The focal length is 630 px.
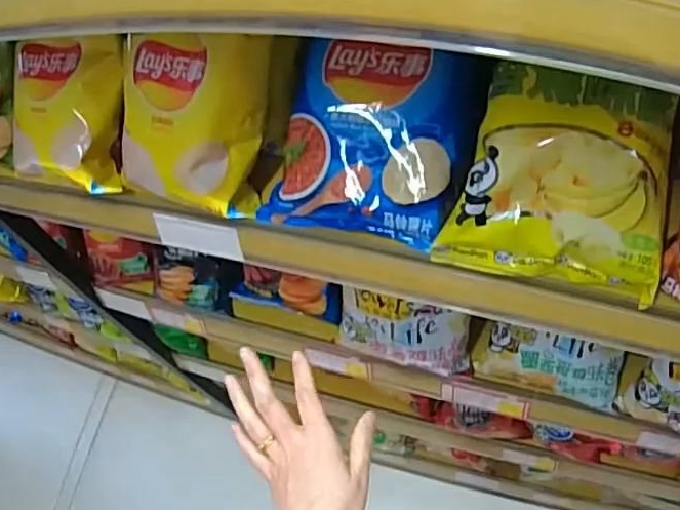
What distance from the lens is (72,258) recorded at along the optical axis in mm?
861

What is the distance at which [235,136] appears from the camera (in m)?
0.496

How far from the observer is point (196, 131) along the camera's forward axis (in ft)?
1.594

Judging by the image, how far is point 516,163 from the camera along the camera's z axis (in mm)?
411

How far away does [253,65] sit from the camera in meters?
0.470

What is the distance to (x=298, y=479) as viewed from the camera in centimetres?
45.8

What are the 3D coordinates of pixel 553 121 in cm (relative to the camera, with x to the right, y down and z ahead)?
(13.9, -9.2, 39.6)

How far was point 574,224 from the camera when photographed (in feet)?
1.340

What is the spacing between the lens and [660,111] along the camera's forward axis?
1.275 feet

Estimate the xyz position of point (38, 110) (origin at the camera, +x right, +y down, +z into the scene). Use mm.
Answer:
(-292, -143, 547)

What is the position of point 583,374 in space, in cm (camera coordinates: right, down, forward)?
(25.0, 12.1, 60.7)

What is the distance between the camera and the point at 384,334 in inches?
25.71
